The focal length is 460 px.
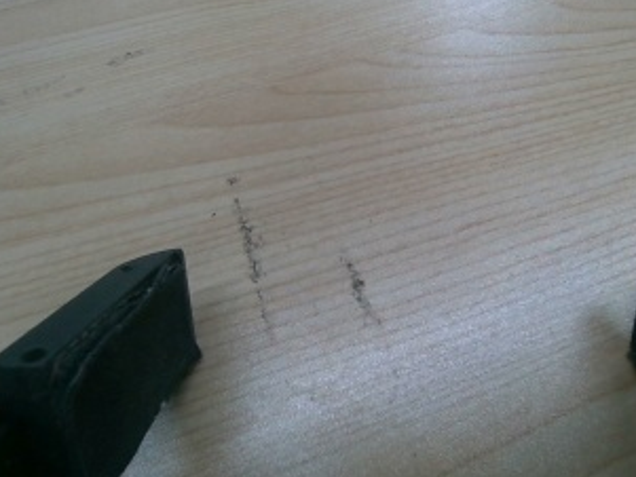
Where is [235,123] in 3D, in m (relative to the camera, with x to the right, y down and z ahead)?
(-0.022, -0.031, 0.127)

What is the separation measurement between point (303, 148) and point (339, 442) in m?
0.07

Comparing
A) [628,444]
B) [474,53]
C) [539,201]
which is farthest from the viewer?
[474,53]

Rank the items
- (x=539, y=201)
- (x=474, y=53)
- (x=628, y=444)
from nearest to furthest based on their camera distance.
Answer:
(x=628, y=444) < (x=539, y=201) < (x=474, y=53)

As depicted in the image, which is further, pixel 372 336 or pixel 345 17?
pixel 345 17

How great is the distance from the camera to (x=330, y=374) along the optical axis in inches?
3.71

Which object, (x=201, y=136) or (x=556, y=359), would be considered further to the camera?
(x=201, y=136)

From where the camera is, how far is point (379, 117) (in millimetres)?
123

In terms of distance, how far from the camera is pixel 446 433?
0.284ft

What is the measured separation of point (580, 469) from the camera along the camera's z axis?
81mm

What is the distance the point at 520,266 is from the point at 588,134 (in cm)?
4.5

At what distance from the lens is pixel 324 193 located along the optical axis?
11.4cm

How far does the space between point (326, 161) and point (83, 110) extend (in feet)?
0.23

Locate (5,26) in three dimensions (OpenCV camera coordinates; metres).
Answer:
(-0.097, -0.067, 0.153)

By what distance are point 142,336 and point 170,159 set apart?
6.3 cm

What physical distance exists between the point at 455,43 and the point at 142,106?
0.09 m

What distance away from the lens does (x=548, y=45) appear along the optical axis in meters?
0.13

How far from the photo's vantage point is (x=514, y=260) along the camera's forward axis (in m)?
0.10

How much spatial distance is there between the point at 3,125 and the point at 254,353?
98 millimetres

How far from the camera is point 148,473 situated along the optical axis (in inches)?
3.53

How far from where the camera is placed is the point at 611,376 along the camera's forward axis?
87 mm

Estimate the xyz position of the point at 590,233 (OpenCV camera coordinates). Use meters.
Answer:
(0.064, -0.001, 0.102)

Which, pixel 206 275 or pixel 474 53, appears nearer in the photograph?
pixel 206 275
